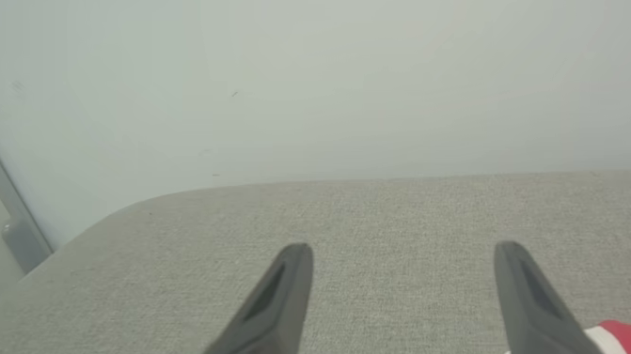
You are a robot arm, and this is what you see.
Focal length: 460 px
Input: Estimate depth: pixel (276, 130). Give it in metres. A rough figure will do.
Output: 0.63 m
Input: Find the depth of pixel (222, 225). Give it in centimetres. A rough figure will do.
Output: 40 cm
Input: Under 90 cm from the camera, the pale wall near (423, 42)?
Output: Yes
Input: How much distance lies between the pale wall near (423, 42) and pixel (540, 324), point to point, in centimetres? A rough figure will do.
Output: 49 cm
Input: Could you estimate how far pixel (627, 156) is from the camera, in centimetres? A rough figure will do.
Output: 50 cm
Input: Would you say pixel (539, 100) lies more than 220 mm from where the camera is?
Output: Yes
